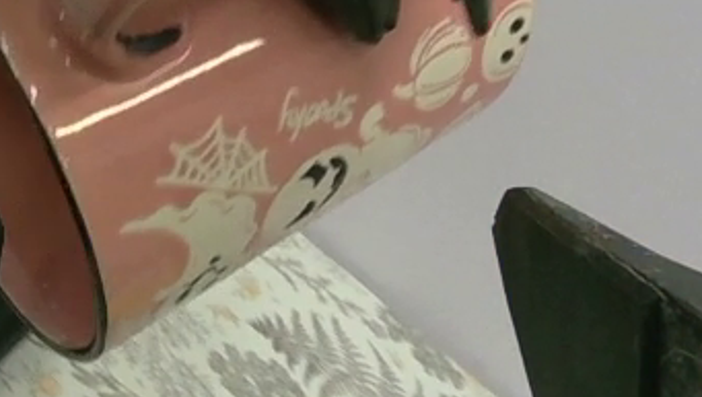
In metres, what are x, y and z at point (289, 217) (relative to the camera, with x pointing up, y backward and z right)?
(-0.003, -0.163, -0.012)

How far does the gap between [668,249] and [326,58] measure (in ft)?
1.79

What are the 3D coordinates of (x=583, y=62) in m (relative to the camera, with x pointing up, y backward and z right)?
(0.092, -0.611, 0.154)

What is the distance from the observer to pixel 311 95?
148 mm

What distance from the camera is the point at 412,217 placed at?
0.68 meters

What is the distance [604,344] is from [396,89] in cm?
6.7

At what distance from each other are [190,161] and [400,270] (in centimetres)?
56.5

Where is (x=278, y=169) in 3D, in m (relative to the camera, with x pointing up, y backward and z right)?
(0.005, -0.151, -0.013)

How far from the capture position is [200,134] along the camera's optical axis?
0.448 feet

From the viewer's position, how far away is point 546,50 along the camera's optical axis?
0.61 m

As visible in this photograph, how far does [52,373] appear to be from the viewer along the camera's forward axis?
425mm

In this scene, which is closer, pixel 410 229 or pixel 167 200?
pixel 167 200

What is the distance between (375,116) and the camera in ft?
0.53

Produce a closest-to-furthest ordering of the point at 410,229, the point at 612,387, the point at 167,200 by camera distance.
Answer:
the point at 612,387
the point at 167,200
the point at 410,229

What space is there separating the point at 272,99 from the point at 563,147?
1.693ft

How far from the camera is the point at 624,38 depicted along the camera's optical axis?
0.60 meters

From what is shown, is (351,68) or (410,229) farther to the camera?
(410,229)

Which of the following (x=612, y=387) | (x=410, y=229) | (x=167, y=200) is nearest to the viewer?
(x=612, y=387)

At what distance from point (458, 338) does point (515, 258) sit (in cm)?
56.9

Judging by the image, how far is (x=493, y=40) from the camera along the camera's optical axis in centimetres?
17.8

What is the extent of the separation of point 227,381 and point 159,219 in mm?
388

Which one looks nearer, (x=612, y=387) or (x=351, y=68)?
(x=612, y=387)

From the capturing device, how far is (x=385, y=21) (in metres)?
0.15
